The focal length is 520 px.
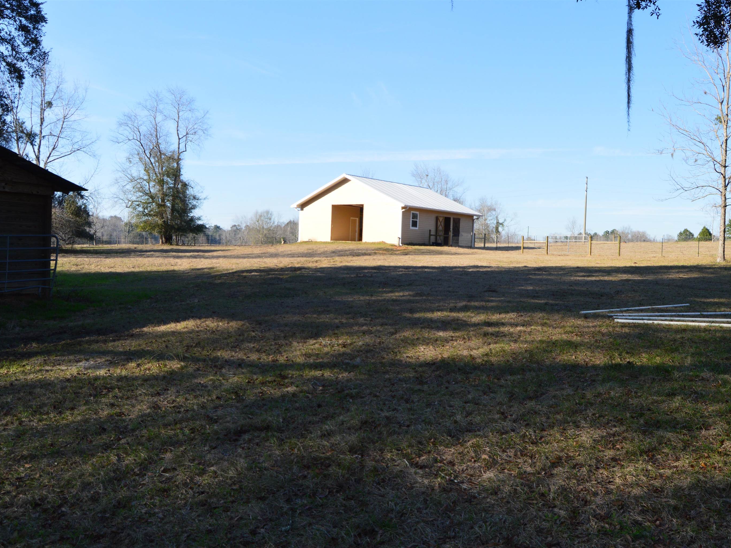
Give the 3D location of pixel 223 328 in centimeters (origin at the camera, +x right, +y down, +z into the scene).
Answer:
(-216, 83, 789)

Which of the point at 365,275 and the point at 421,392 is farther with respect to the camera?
the point at 365,275

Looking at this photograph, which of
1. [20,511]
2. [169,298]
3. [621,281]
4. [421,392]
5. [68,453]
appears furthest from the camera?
[621,281]

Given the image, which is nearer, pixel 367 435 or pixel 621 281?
pixel 367 435

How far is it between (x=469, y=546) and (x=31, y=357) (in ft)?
20.0

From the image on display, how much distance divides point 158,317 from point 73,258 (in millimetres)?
16188

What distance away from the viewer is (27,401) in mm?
4932

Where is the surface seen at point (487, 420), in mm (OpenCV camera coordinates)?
(1032, 1243, 4393)

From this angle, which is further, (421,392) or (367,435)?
(421,392)

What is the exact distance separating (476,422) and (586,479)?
109 cm

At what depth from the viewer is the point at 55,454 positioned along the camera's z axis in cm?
386

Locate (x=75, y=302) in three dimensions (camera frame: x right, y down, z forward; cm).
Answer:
(-584, 58, 1049)

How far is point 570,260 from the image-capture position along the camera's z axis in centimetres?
2139

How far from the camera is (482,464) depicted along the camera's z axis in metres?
3.66

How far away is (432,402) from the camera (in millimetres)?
4829

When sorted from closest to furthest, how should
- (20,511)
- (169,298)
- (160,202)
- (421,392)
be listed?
(20,511) → (421,392) → (169,298) → (160,202)

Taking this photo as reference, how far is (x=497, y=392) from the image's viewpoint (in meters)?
5.06

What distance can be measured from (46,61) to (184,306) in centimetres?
979

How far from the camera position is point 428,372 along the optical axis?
574 centimetres

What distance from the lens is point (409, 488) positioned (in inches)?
132

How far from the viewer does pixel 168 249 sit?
3030 cm

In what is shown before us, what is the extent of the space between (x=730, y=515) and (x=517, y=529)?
4.01ft

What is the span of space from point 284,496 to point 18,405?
314 cm
